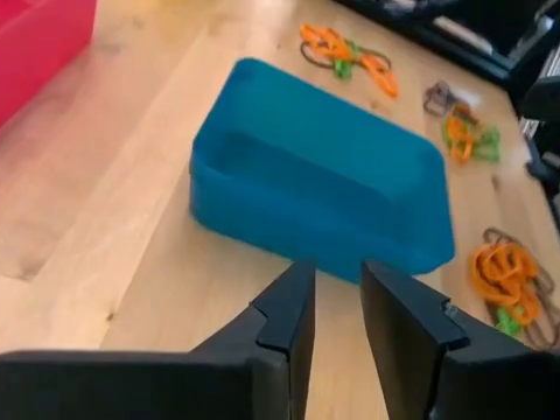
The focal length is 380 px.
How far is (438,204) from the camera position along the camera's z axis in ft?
0.94

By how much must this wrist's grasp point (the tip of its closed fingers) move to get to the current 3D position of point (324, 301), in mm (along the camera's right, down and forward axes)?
(16, 46, 162)

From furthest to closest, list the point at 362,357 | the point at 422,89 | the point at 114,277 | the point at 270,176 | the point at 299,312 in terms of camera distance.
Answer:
the point at 422,89 > the point at 270,176 > the point at 362,357 > the point at 114,277 > the point at 299,312

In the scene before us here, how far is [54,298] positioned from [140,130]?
142 millimetres

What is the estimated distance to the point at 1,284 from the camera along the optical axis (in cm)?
20.9

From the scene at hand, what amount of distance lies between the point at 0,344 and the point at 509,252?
1.319ft

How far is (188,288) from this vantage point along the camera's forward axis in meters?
0.24

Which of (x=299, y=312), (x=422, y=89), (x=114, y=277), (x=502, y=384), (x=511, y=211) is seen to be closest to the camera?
(x=502, y=384)

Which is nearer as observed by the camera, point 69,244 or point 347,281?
point 69,244

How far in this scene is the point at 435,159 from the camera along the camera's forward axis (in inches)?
12.32

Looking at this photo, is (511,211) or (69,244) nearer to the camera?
(69,244)

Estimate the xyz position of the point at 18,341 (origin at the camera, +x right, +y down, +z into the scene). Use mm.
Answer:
(-132, 66, 197)

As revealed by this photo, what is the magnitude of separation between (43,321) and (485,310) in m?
0.33

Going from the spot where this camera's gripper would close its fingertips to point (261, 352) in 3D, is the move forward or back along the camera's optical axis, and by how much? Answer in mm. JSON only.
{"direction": "back", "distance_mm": 52}

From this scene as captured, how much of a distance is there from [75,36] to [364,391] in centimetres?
33.9

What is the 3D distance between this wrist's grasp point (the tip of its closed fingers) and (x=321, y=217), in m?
0.12

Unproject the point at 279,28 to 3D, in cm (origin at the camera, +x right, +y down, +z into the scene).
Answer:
(0.0, -22.4, 46.8)

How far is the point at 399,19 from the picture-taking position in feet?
1.89

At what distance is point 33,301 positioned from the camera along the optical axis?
20.9 centimetres

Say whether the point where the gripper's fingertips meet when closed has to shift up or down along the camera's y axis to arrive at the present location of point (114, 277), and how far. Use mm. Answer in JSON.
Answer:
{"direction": "down", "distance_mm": 20}

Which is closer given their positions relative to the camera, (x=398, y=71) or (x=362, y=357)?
(x=362, y=357)

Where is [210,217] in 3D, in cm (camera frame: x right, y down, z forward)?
(-4.6, 0.5, 25.5)

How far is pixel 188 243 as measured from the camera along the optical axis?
260 millimetres

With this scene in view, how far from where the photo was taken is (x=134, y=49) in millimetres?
352

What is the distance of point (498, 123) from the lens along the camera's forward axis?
54.3cm

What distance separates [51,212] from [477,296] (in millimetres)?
337

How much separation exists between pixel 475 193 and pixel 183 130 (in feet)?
1.05
